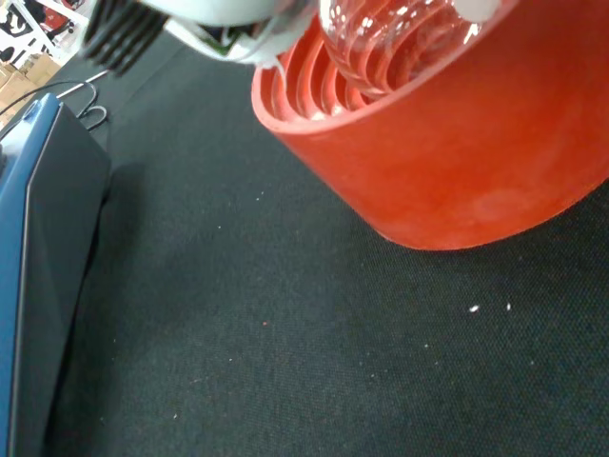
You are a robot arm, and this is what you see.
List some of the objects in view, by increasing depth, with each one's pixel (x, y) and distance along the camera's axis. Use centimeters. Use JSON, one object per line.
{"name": "blue and black device", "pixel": [54, 175], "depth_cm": 30.2}
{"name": "cardboard box", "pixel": [6, 69], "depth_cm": 423.4}
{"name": "cardboard box", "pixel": [43, 69], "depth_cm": 447.9}

